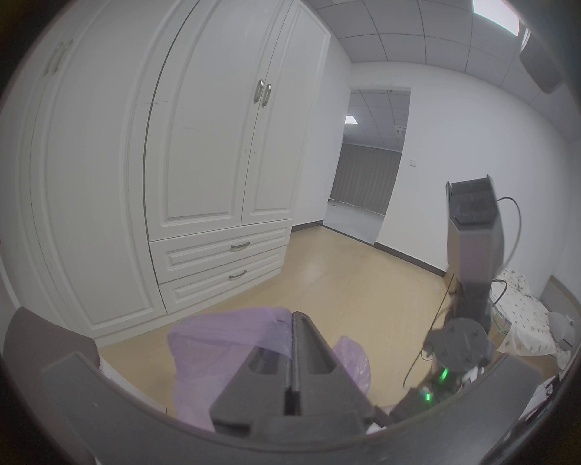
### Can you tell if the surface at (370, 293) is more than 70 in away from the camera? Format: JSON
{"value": false}

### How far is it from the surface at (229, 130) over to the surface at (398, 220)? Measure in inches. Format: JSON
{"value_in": 86.4}

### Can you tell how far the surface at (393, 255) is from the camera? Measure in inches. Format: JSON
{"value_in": 78.3}

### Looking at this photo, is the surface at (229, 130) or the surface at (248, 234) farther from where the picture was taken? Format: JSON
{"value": "surface at (248, 234)"}

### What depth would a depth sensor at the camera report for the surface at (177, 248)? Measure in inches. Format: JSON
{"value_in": 20.0}

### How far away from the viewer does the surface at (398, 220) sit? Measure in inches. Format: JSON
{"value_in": 73.6}

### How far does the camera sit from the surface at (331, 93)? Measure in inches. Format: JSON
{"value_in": 64.9}

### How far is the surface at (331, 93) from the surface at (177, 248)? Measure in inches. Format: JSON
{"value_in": 96.8}

